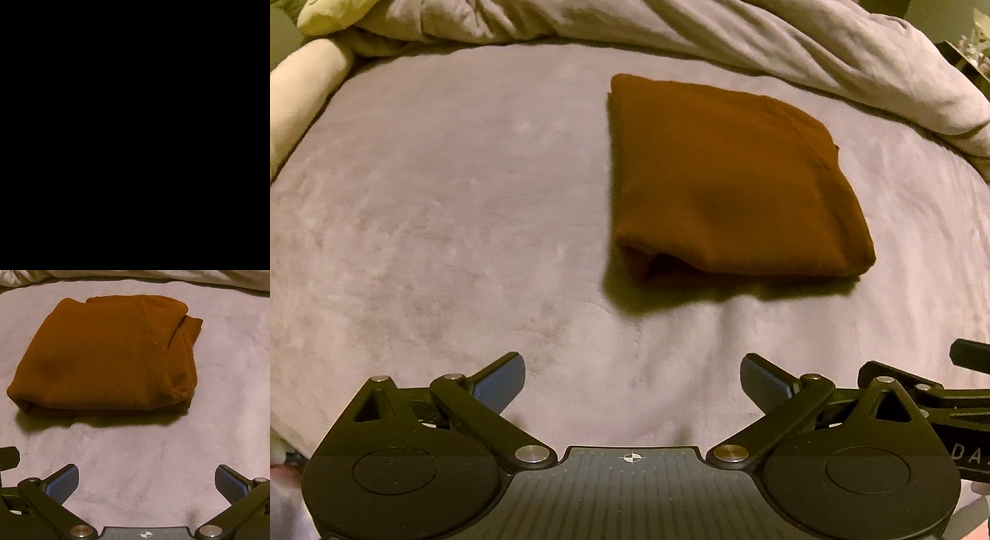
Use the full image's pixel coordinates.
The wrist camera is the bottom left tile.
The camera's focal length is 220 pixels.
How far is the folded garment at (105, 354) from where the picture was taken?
Depth: 238 mm.
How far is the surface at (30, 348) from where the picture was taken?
Depth: 259 mm.
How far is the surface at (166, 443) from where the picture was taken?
Depth: 231 mm.
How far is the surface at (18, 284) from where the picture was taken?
Depth: 515 mm.
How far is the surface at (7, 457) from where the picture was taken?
Depth: 128 mm.
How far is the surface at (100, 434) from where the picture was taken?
Depth: 242 mm.
